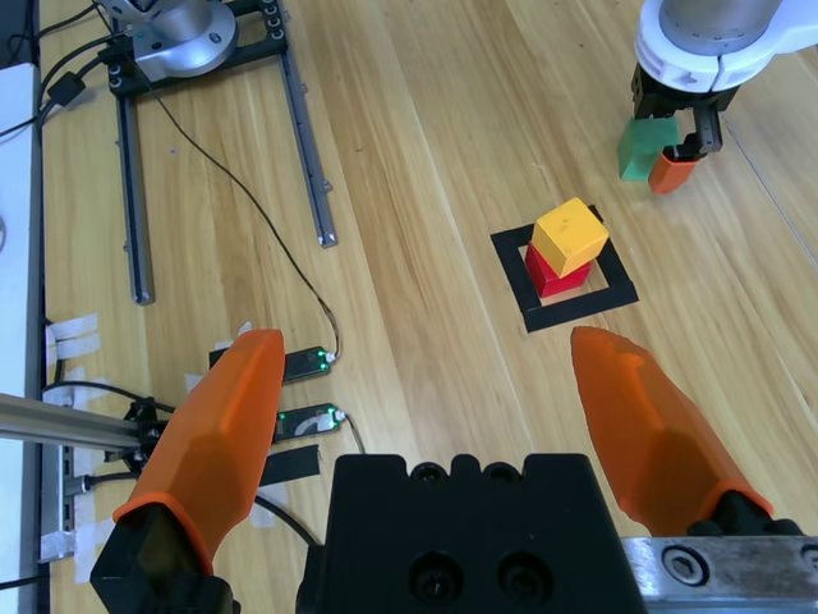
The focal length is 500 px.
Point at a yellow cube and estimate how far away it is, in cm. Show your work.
Pixel: (569, 237)
Edges: (543, 257), (595, 216)
Size in pixels = √((595 - 543)² + (257 - 216)²) = 66 px
Actual size ≈ 5.0 cm
Distance from the camera = focal length · actual size / size in pixels = 500 · 5.0 / 66 = 37.9 cm
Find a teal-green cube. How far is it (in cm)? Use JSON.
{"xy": [646, 137], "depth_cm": 44.0}
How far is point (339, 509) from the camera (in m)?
0.073
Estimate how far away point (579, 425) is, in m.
0.409
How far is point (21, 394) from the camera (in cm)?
46.1
